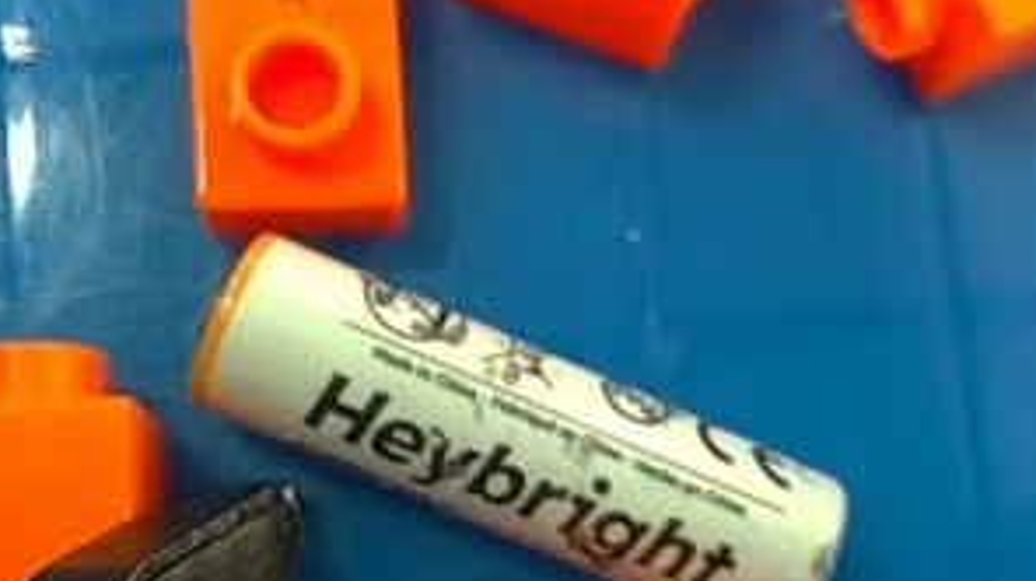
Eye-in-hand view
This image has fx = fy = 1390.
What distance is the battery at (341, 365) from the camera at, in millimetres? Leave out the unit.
100

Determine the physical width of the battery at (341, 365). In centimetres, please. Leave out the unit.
1.4

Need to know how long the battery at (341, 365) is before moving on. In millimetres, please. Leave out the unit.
50

